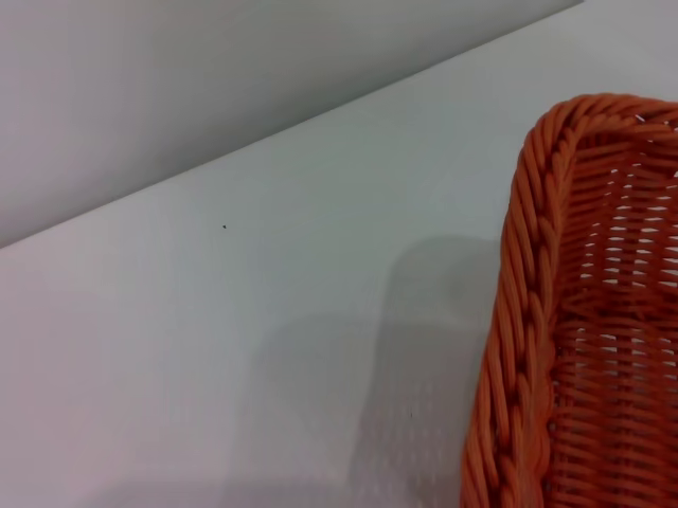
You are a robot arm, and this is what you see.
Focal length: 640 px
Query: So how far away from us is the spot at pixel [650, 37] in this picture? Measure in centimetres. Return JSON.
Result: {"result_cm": 41.2}
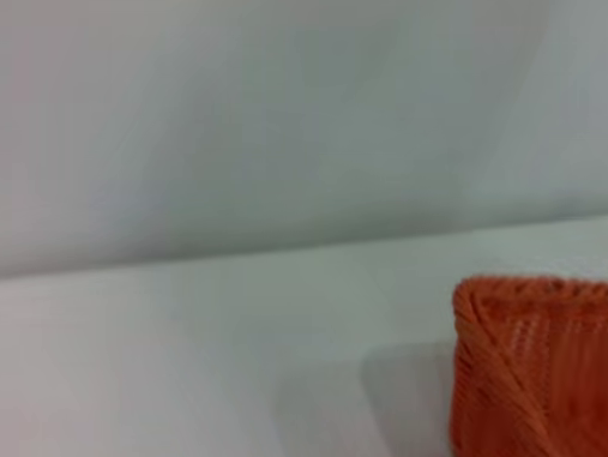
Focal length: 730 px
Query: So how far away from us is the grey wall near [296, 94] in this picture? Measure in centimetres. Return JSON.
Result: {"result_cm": 44.2}
